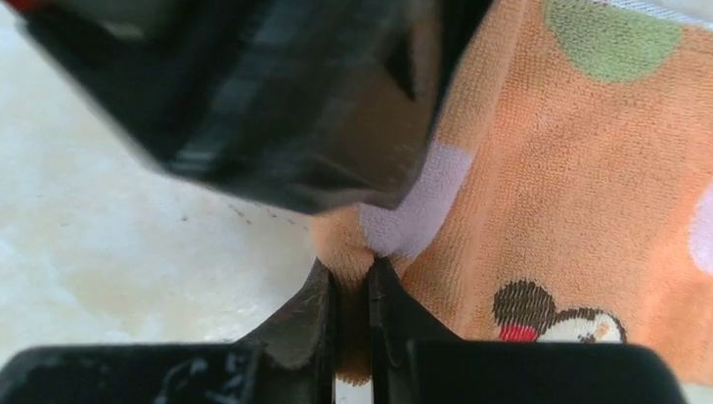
sensor-to-spot at pixel (676, 253) distance: 6.3 in.
sensor-to-spot at pixel (565, 338) distance: 6.3 in.
sensor-to-spot at pixel (185, 223) distance: 5.7 in.
sensor-to-spot at pixel (573, 11) distance: 5.5 in.
sensor-to-spot at pixel (670, 345) distance: 6.5 in.
